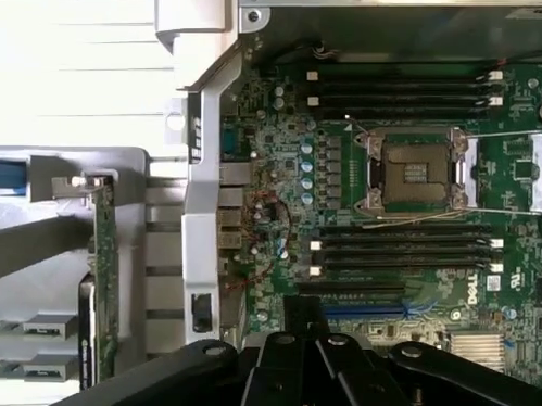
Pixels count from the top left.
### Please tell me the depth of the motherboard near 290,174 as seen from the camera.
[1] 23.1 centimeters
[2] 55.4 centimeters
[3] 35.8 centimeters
3

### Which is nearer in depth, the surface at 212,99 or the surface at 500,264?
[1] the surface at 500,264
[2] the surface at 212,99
2

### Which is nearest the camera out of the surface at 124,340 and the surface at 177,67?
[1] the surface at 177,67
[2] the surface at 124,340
1

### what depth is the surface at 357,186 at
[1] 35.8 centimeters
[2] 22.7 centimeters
1

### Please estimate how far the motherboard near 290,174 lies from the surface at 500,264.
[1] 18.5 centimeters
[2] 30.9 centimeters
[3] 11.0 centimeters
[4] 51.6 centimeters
1

